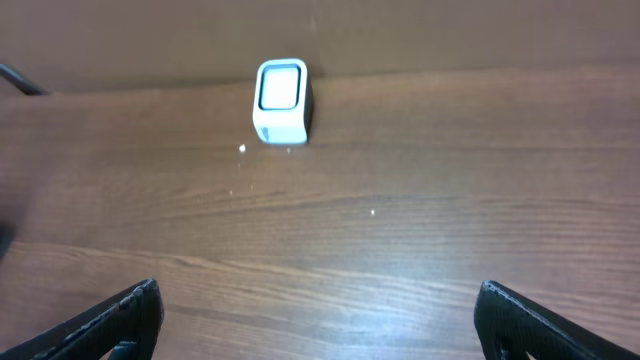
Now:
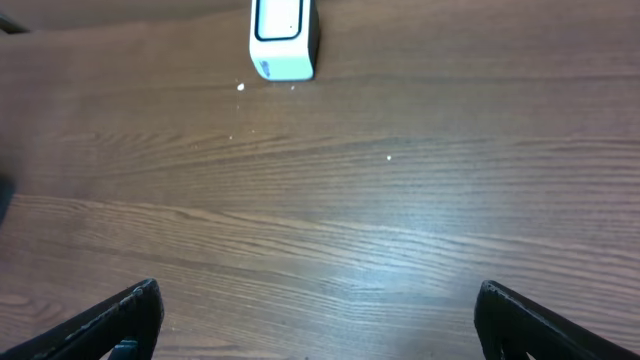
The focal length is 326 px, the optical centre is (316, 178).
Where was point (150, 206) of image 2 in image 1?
[150, 254]
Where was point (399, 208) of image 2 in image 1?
[382, 257]
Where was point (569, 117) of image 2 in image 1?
[522, 180]
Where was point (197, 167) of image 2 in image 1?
[198, 218]
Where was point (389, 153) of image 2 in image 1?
[373, 208]
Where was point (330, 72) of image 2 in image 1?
[322, 138]
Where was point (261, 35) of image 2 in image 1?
[263, 105]
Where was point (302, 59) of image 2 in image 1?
[298, 126]
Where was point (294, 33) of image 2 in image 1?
[292, 105]
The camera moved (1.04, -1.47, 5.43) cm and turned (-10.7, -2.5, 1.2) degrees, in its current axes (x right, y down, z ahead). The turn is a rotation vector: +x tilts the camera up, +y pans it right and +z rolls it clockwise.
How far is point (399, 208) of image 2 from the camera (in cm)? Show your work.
Same point in image 1: (382, 257)
Lens distortion: small
With the camera's turn undone = (382, 257) rotated by (10.7, 2.5, -1.2) degrees = (396, 194)
Disparity in y = 194 - 208 = -14 px
Pixels from centre = 194 - 178 = 16 px
Depth = (focal length * move down - pixels from centre * move ahead) / disparity = (326 * (-1.47) - 16 * 5.43) / (-14) = (-479.22 - 86.88) / (-14) = -566.1 / (-14) = 40.4 cm
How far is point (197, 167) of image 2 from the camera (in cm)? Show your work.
Same point in image 1: (198, 218)
Lens distortion: small
With the camera's turn undone = (198, 218) rotated by (10.7, 2.5, -1.2) degrees = (215, 159)
Disparity in x = 215 - 197 = 18 px
Pixels from centre = 215 - 316 = -101 px
Depth = (focal length * move right - pixels from centre * move ahead) / disparity = (326 * 1.04 - (-101) * 5.43) / 18 = (339.04 - (-548.43)) / 18 = 887.47 / 18 = 49.3 cm
